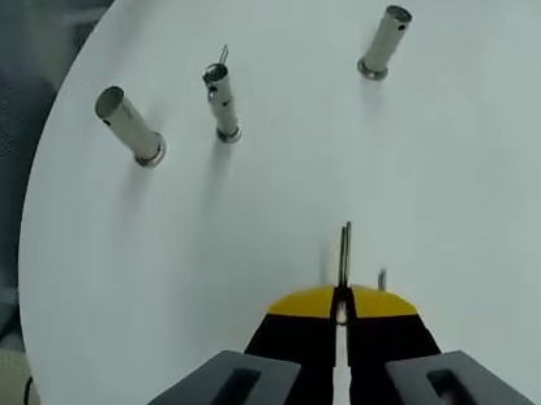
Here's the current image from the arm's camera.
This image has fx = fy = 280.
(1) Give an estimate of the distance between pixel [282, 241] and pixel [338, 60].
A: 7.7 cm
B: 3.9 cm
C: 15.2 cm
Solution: C
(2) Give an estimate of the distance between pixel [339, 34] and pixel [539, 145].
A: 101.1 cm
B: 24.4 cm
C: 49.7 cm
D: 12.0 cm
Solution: B
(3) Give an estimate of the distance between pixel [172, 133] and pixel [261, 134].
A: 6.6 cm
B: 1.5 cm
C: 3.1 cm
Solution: A
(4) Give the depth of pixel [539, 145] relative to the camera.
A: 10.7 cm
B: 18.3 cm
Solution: B
